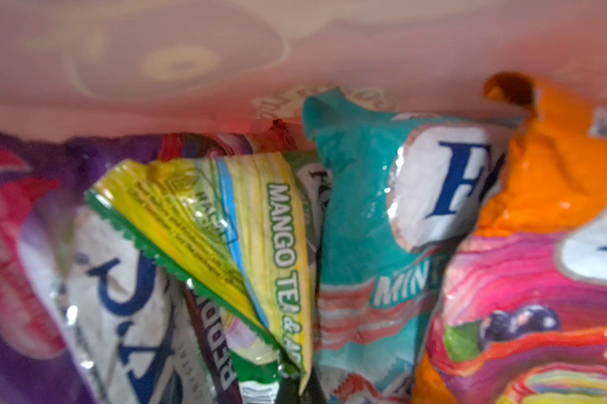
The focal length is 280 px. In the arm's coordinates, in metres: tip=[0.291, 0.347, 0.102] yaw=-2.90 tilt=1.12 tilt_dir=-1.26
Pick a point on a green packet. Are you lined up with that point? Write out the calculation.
Green packet: at (225, 218)
Going straight down, the gripper lands at: (301, 382)
Gap right in the image ≈ -0.013 m
Gap up in the image ≈ 0.028 m
Image right, in the arm's axes = (cos(yaw), sin(yaw)) = (cos(-2.90), sin(-2.90)) = (-0.971, -0.239)
Image up, in the arm's axes = (-sin(yaw), cos(yaw)) = (0.239, -0.971)
Move = gap right × image right + gap up × image up = -0.013 × (-0.971, -0.239) + 0.028 × (0.239, -0.971) = (0.019, -0.024) m
Target = tip + move = (0.291, 0.347) + (0.019, -0.024) = (0.310, 0.323) m
Distance to move = √(0.019² + (-0.024)²) = 0.031 m
Lined up (within 0.02 m)? 0.031 ≥ 0.02, so no
